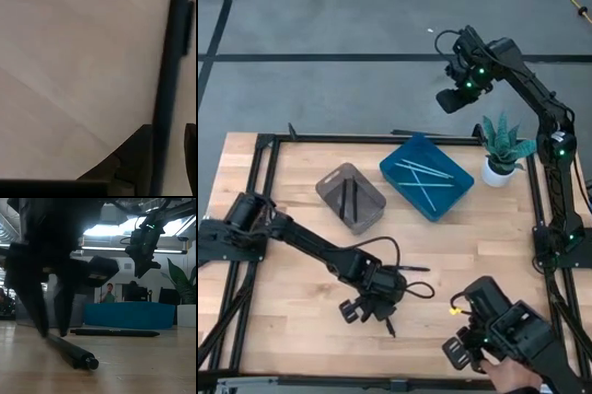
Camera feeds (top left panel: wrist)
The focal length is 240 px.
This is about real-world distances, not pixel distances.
**Question:** So how far is the spot at x=17, y=68 from the spot at x=180, y=48?
**Answer:** 89 mm

**Question:** What's the camera depth reading for the black pen at x=169, y=61?
**Answer:** 116 mm

**Question:** how far away is the spot at x=174, y=34 from the camera in this shot
**Answer:** 115 mm

